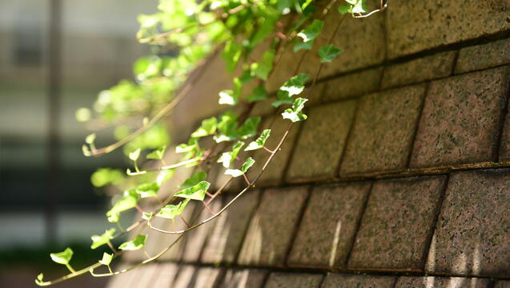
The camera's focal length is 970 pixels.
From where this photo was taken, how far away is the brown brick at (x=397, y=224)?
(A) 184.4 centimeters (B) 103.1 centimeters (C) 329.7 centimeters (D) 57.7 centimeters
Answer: B
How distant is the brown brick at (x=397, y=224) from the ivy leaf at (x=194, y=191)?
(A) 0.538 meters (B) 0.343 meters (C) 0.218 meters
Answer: C
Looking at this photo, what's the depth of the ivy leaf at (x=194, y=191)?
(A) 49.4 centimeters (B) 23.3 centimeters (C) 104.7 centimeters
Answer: C
